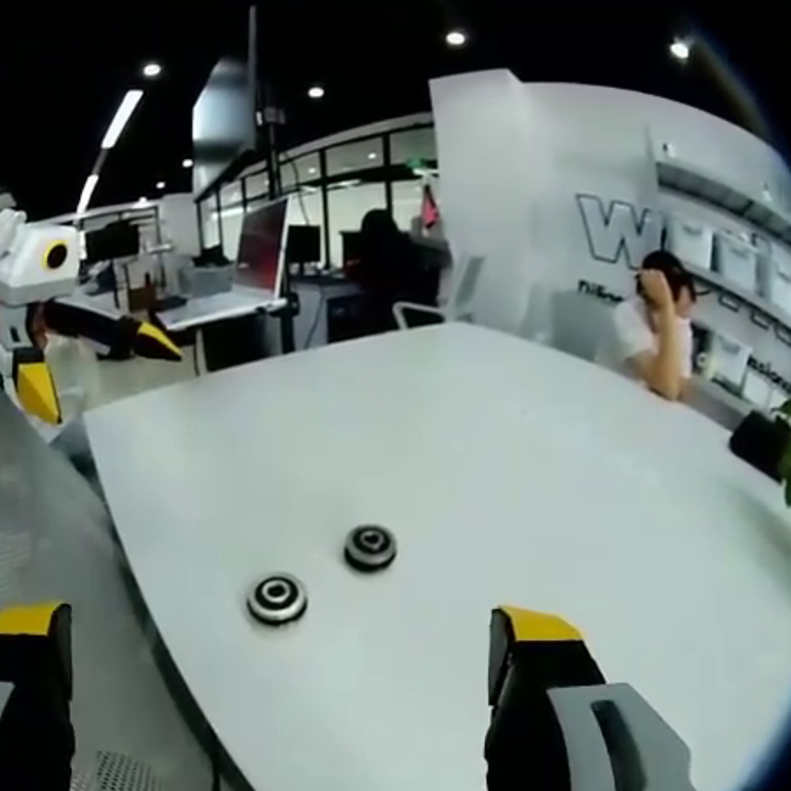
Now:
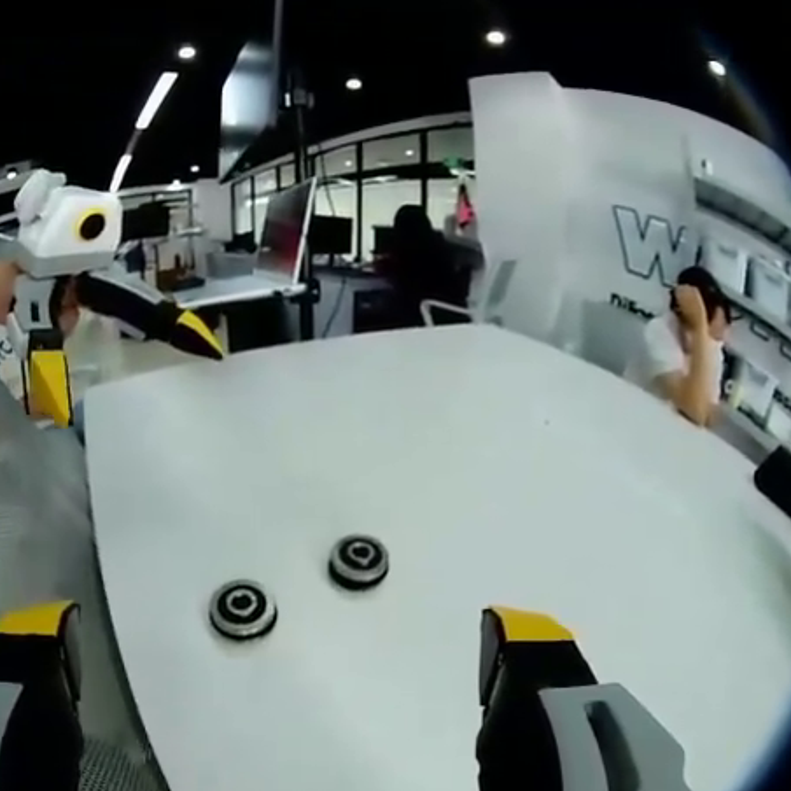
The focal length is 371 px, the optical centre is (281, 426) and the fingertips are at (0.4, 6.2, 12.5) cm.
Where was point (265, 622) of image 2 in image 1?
[297, 608]
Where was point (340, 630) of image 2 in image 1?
[360, 611]
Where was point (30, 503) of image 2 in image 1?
[60, 521]
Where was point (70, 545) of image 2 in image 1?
[100, 558]
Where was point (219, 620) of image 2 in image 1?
[257, 608]
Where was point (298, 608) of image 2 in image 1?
[322, 592]
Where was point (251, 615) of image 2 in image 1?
[285, 602]
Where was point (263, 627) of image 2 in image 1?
[296, 612]
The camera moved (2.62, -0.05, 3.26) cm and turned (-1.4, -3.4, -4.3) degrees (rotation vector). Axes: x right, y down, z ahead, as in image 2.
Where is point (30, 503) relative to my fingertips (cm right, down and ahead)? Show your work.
Match in image 1: (60, 521)
Lens distortion: too large to triangulate
Depth by eye ~ 24.6 cm
Right of the camera ~ -20.3 cm
Down from the camera ~ 6.2 cm
Offset = (right, down, depth) - fingertips = (-20.3, 6.2, 24.6) - (0.4, 6.2, 12.5) = (-20.7, 0.0, 12.1) cm
Between the fingers? no
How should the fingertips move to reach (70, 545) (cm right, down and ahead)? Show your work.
Match in image 1: (100, 558)
Lens distortion: too large to triangulate
Depth by eye ~ 26.4 cm
Right of the camera ~ -17.7 cm
Down from the camera ~ 9.9 cm
Offset = (right, down, depth) - fingertips = (-17.7, 9.9, 26.4) - (0.4, 6.2, 12.5) = (-18.1, 3.7, 13.9) cm
Between the fingers? no
